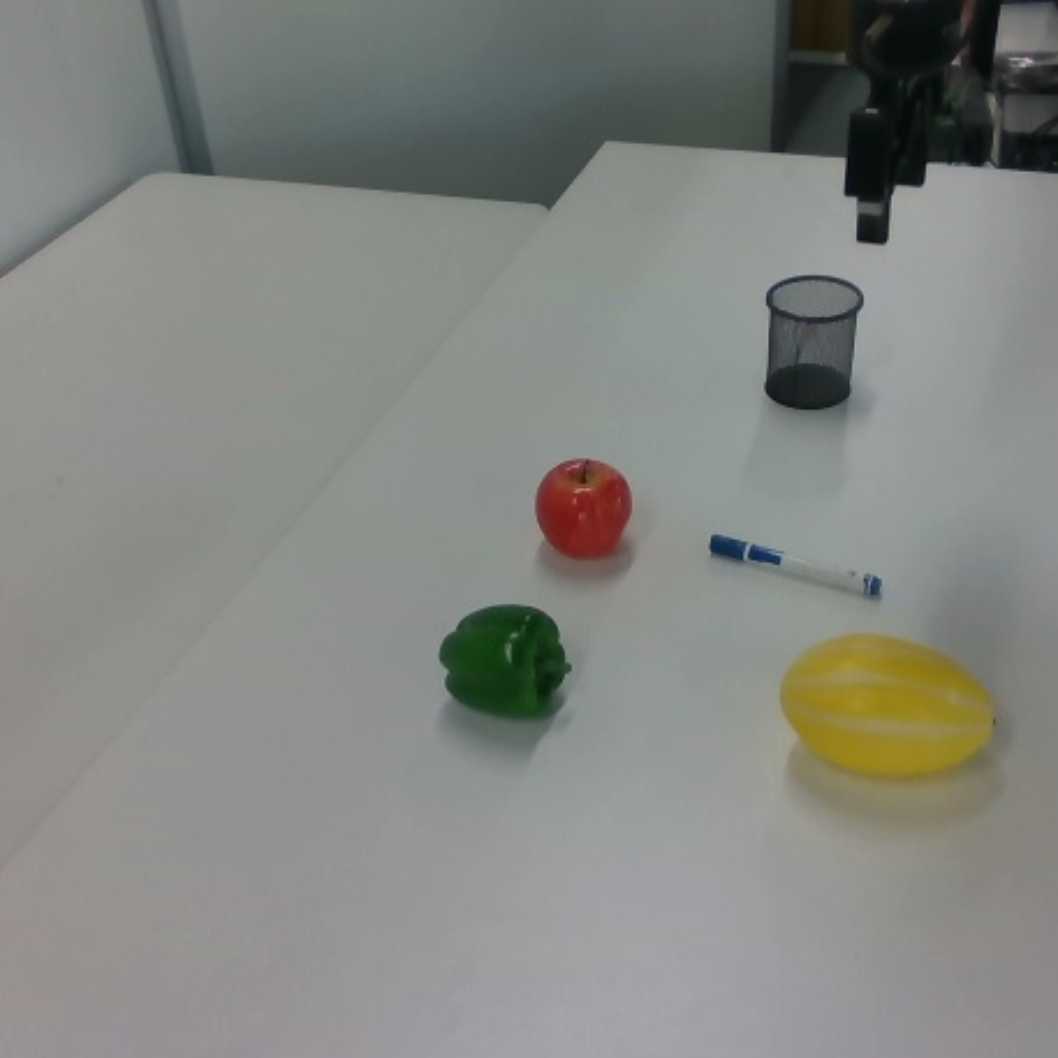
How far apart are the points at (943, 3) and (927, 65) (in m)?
0.04
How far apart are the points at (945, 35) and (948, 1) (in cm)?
2.1
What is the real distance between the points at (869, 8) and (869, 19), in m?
0.007
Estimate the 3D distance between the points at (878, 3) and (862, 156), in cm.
9.7
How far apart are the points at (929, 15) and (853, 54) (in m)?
0.06
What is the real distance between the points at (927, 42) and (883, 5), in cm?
3.9
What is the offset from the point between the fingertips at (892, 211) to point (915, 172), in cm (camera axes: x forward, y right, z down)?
2.0, 2.2, -3.4
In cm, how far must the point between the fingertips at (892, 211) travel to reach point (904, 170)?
4.5
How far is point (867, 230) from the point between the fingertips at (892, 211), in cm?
5.6
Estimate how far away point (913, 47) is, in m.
0.91
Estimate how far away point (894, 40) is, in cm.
91.4
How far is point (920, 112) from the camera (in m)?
0.95
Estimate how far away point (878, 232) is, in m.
0.98
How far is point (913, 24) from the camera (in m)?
0.91
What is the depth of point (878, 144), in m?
0.93
